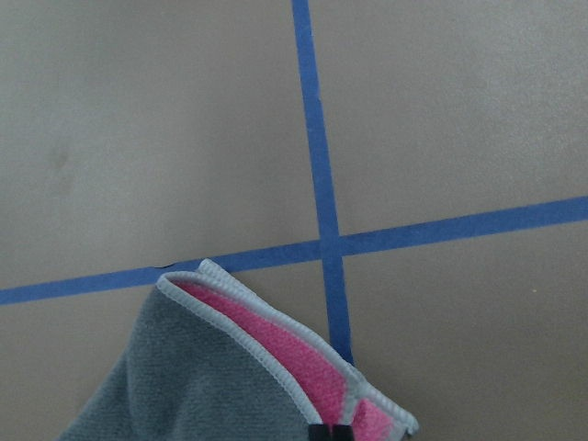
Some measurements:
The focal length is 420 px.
Report the depth difference of the spot at column 405, row 40 with respect to the spot at column 516, row 284. Give it in cm. Answer in JSON.
Answer: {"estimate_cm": 5}
Distance to the spot at column 265, row 95 exceeds distance to the spot at column 270, row 413 by how much in cm? Answer in JSON.
Answer: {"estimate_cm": 7}
depth from camera for the spot at column 32, row 300
Give it in cm. Answer in JSON.
Answer: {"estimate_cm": 26}
Can you tell how far the spot at column 283, row 69 is from the camera in cm? Answer in JSON.
Answer: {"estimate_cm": 24}
